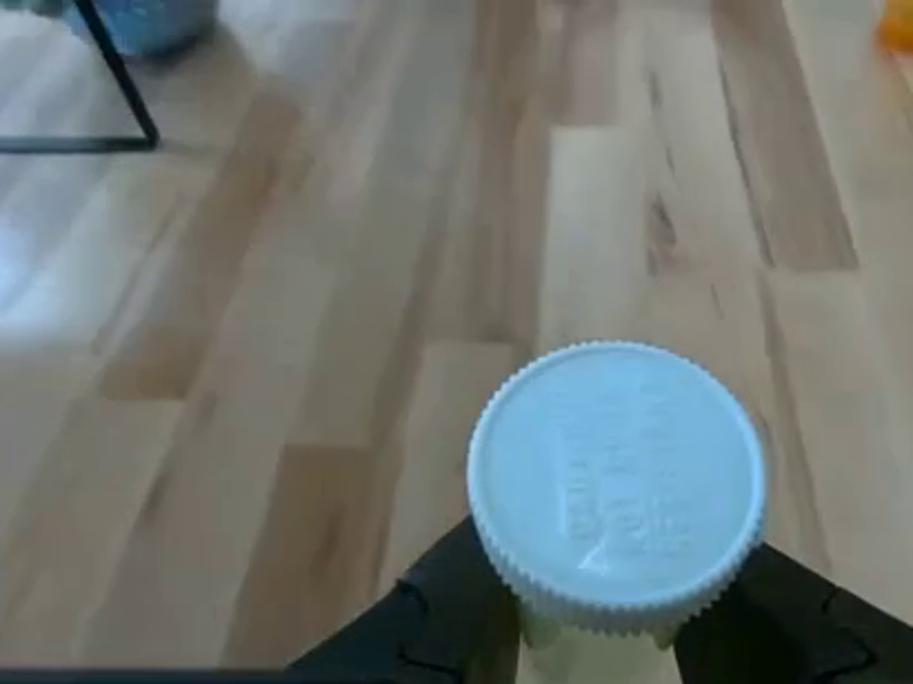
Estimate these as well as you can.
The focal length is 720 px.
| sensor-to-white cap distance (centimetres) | 6.9 |
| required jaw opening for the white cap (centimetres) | 2.7 |
